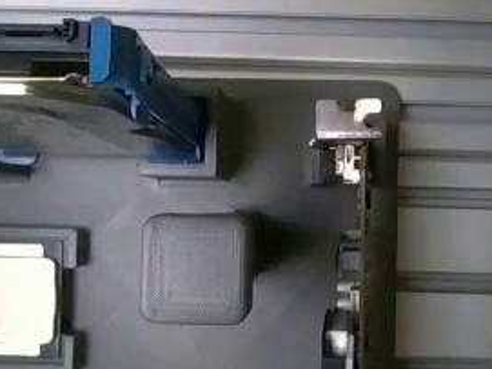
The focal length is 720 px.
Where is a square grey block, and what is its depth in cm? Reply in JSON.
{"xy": [195, 253], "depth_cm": 18.9}
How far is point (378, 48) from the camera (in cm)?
33.9
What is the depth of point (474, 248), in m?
0.335
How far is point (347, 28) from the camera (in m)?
0.340
